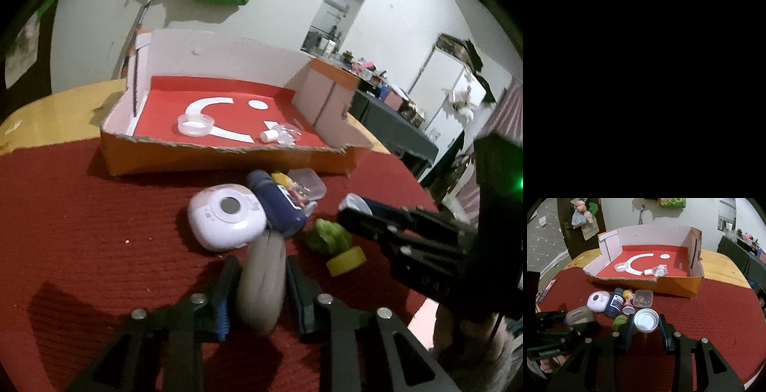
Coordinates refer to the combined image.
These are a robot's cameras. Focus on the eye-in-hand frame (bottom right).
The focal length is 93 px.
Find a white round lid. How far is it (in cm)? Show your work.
Position in the image: (646, 320)
Edge pixels: (644, 308), (648, 333)
Span in pixels = √((648 - 644)² + (333 - 308)²) = 25 px
Physical span ≈ 3.2 cm
Depth = focal length × physical span / span in pixels = 93 × 3.2 / 25 = 11.9 cm
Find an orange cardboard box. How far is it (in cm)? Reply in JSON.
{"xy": [676, 286], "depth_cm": 14.0}
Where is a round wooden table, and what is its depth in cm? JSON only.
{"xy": [721, 265], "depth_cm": 24.8}
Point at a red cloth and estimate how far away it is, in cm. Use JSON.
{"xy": [713, 317], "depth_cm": 12.9}
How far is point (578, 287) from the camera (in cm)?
23.1
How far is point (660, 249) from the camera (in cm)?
29.9
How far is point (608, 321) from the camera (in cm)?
14.9
